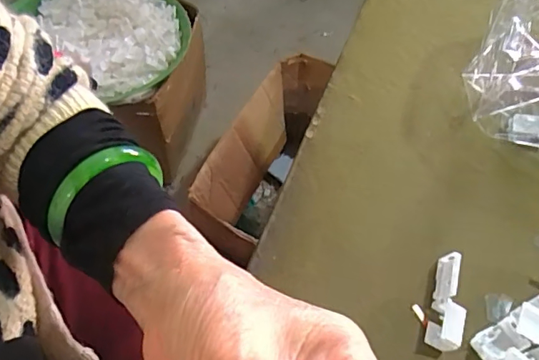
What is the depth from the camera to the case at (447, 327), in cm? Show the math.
Edges: (448, 300), (448, 352)
Physical span across the view ~ 3.0 cm
Apparent span = 352 - 300 = 52 px
Focal length ~ 470 px
Distance = focal length * physical span / apparent span = 470 * 3.0 / 52 = 27.1 cm
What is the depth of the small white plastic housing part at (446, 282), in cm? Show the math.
Edges: (450, 252), (441, 312)
Physical span across the view ~ 3.7 cm
Apparent span = sqrt((450 - 441)**2 + (312 - 252)**2) = 61 px
Distance = focal length * physical span / apparent span = 470 * 3.7 / 61 = 28.5 cm
